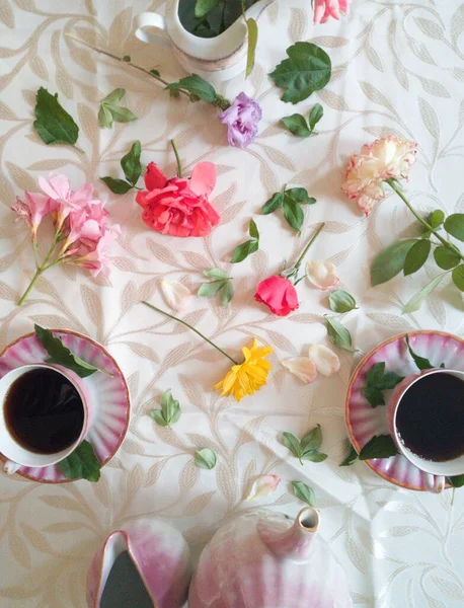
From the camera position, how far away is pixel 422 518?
704 mm

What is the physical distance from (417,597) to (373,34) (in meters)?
0.79

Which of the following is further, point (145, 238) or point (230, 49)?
point (145, 238)

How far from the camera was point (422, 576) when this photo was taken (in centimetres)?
70

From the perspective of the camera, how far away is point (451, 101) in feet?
2.31

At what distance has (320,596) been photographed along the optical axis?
0.53 m

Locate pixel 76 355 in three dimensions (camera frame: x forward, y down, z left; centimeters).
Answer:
(67, 7, 21)

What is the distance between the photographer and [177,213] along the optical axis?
0.64 metres

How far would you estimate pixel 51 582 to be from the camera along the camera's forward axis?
709 mm

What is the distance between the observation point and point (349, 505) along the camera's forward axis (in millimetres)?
704

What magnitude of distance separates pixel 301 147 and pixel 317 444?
0.41 m

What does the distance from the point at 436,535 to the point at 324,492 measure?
0.17 meters

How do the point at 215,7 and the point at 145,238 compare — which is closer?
the point at 215,7

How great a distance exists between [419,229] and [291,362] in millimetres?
260

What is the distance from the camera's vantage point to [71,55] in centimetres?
71

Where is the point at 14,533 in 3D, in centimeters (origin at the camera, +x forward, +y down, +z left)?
(71, 32, 31)

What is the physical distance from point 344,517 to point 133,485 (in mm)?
300

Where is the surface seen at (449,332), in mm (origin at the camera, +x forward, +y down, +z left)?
(695, 40, -300)

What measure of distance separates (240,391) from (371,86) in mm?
461

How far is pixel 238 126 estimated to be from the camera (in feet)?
2.20
